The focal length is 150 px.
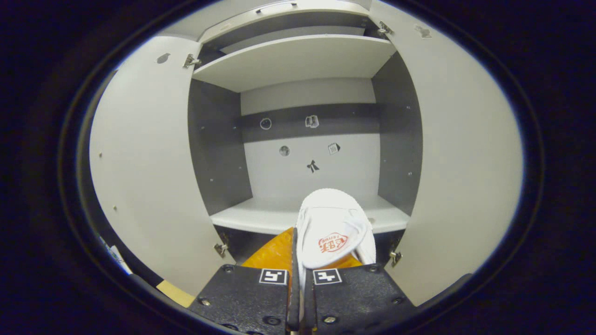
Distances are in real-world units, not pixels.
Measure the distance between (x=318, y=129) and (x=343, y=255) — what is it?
352 millimetres

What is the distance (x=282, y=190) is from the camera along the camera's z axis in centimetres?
45.1

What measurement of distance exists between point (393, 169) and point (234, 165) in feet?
1.480

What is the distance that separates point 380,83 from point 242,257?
0.719m

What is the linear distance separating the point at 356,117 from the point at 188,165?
0.434 metres

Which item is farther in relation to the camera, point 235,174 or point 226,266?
point 235,174

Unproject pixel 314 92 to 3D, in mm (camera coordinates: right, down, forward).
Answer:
(42, -242, 354)

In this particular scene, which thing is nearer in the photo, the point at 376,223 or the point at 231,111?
the point at 376,223

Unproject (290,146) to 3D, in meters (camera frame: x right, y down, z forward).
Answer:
(-0.023, -0.078, 0.408)

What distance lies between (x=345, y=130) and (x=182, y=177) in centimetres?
41.5

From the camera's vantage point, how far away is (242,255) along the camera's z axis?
38.9cm

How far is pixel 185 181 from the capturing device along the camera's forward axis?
25.6cm

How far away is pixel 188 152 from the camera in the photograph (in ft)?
0.874

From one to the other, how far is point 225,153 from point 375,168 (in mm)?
441

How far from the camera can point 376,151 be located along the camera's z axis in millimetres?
367

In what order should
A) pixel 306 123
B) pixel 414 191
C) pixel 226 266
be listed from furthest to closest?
pixel 306 123 → pixel 414 191 → pixel 226 266

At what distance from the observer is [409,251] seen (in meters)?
0.188

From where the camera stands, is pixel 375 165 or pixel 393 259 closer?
pixel 393 259

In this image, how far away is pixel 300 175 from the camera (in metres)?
0.425

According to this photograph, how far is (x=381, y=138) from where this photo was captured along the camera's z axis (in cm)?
35.1

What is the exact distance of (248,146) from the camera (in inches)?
16.98

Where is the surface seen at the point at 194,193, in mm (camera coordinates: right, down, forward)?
(-241, 59, 279)

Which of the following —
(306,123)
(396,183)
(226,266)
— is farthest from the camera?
(306,123)
